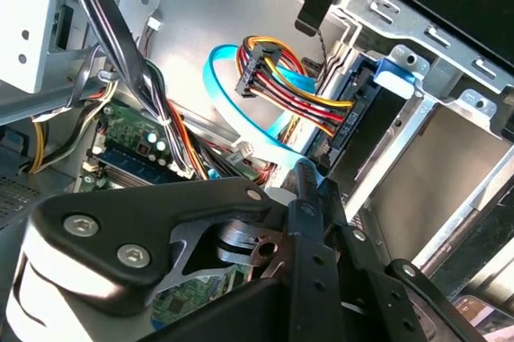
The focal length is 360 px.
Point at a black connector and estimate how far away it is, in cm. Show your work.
Pixel: (264, 49)
Endpoints: (239, 93), (272, 44)
Size in pixels = √((272 - 239)² + (93 - 44)²) = 59 px
Real size ≈ 2.5 cm
Depth = focal length · real size / size in pixels = 360 · 2.5 / 59 = 15.3 cm
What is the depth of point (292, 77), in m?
0.184
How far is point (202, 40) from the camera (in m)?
0.290
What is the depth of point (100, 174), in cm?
31.5
